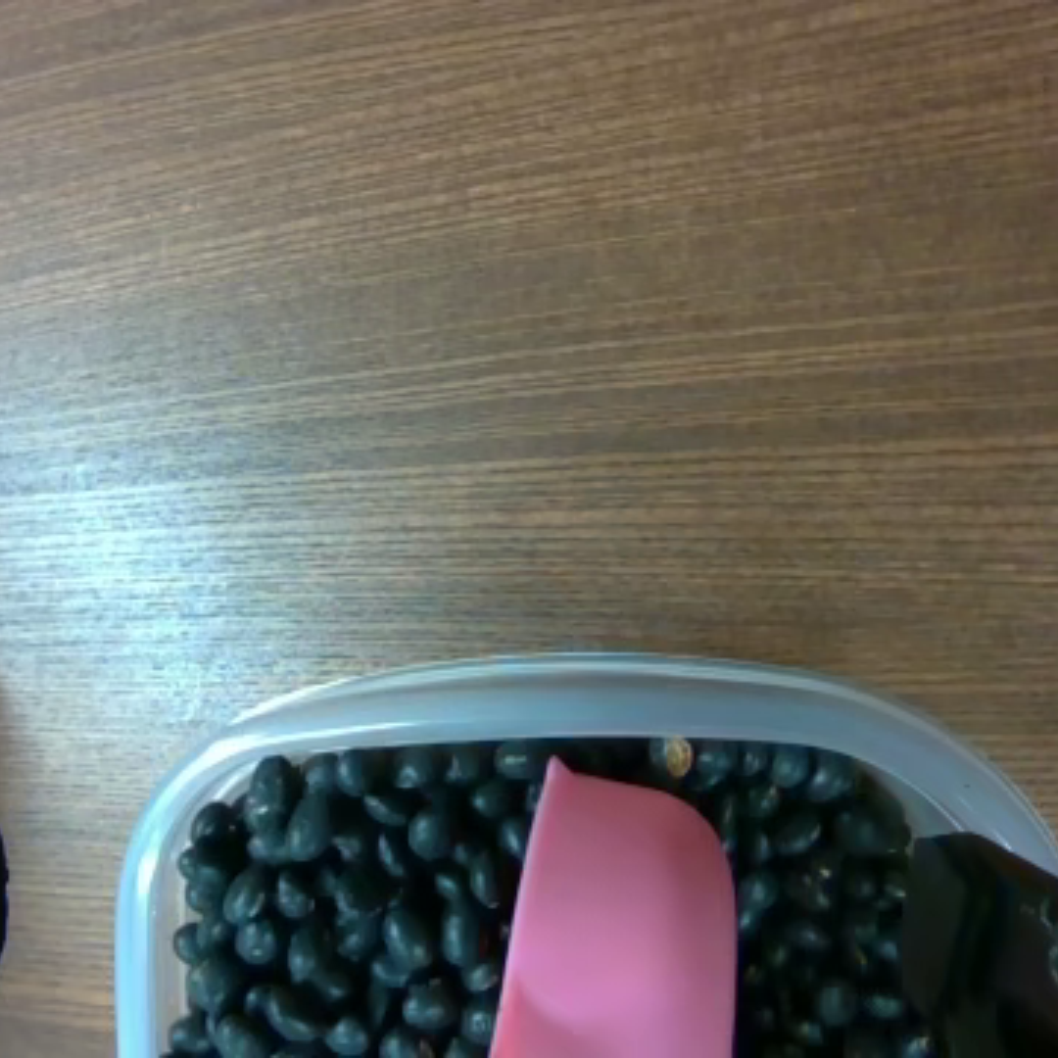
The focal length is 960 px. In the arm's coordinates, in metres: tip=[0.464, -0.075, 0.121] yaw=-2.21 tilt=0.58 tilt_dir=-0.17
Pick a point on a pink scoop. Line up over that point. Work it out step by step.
Pink scoop: pixel (618, 965)
Spot straight below the gripper: (591, 765)
Gap right in the picture ≈ 0.007 m
Gap up in the picture ≈ -0.026 m
Picture right, in the arm's axes = (cos(yaw), sin(yaw)) = (cos(-2.21), sin(-2.21)) = (-0.597, -0.803)
Picture up, in the arm's axes = (-sin(yaw), cos(yaw)) = (0.803, -0.597)
Move = gap right × picture right + gap up × picture up = 0.007 × (-0.597, -0.803) + (-0.026) × (0.803, -0.597) = (-0.025, 0.010) m
Target = tip + move = (0.464, -0.075) + (-0.025, 0.010) = (0.439, -0.065) m
Distance to move = √((-0.025)² + 0.010²) = 0.027 m
Lined up before the move (within 0.02 m)? 0.027 ≥ 0.02, so no
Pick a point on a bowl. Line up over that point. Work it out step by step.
Bowl: pixel (559, 695)
Spot straight below the gripper: (591, 765)
Gap right in the picture ≈ -0.004 m
Gap up in the picture ≈ 0.013 m
Picture right, in the arm's axes = (cos(yaw), sin(yaw)) = (cos(-2.21), sin(-2.21)) = (-0.597, -0.803)
Picture up, in the arm's axes = (-sin(yaw), cos(yaw)) = (0.803, -0.597)
Move = gap right × picture right + gap up × picture up = -0.004 × (-0.597, -0.803) + 0.013 × (0.803, -0.597) = (0.013, -0.005) m
Target = tip + move = (0.464, -0.075) + (0.013, -0.005) = (0.477, -0.080) m
Distance to move = √(0.013² + (-0.005)²) = 0.014 m
Lined up before the move (within 0.02 m)? 0.014 < 0.02, so yes
